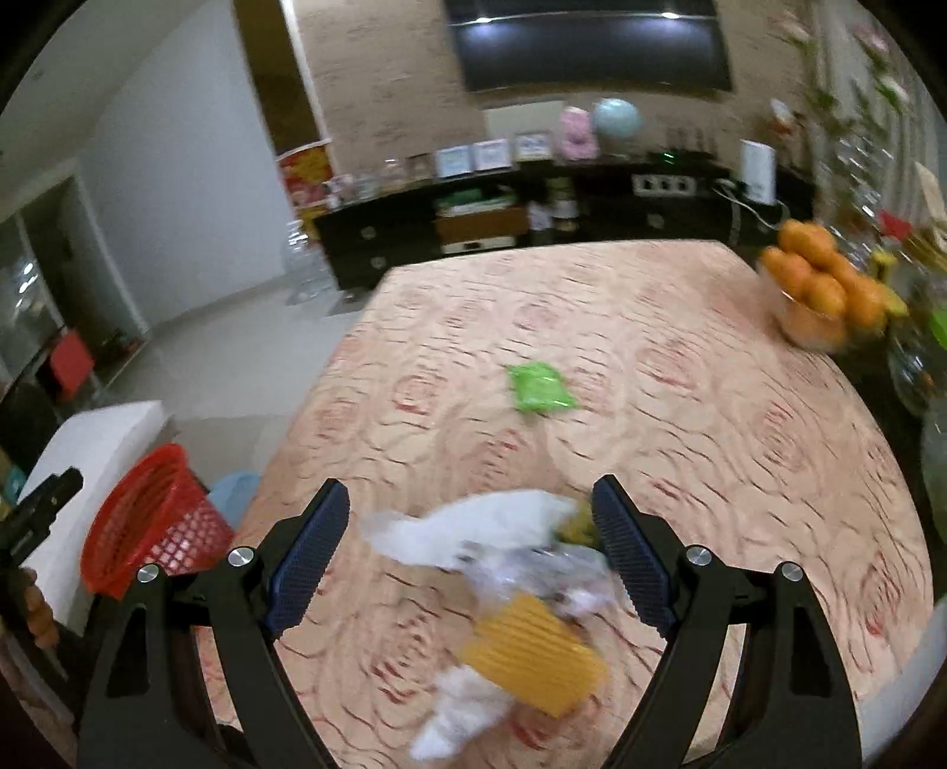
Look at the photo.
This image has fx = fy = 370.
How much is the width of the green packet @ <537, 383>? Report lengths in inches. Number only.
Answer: 1.8
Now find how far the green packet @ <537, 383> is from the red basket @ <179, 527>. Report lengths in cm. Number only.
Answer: 35.8
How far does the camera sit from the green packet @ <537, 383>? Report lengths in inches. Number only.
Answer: 12.7
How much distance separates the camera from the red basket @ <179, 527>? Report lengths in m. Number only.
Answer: 0.232
